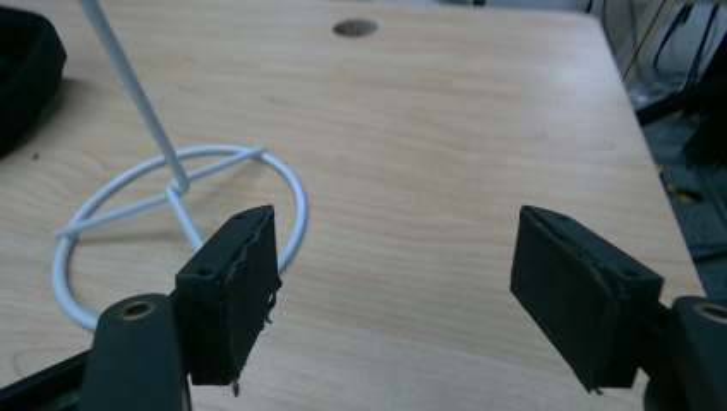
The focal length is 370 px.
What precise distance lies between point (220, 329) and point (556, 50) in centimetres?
38.3

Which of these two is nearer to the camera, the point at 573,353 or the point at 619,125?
the point at 573,353

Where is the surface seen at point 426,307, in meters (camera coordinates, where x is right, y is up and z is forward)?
(0.029, -0.047, 0.171)

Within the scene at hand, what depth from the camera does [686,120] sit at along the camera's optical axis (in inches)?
51.37

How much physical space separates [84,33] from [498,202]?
487mm

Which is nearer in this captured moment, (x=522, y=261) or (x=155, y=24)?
(x=522, y=261)

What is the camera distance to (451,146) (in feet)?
0.826

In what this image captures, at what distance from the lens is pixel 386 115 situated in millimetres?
280

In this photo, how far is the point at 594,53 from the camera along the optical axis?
13.23 inches

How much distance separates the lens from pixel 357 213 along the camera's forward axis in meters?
0.212

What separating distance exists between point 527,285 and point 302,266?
0.120 meters

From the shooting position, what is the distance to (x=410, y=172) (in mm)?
235

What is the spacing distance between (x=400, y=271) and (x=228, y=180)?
0.125 meters

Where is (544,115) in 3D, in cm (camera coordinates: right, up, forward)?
(13.3, 6.6, 27.3)

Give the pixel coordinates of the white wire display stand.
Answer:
(179, 178)

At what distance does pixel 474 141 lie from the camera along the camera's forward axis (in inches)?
10.03

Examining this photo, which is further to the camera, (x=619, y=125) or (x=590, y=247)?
(x=619, y=125)

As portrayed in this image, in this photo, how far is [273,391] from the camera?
148 mm
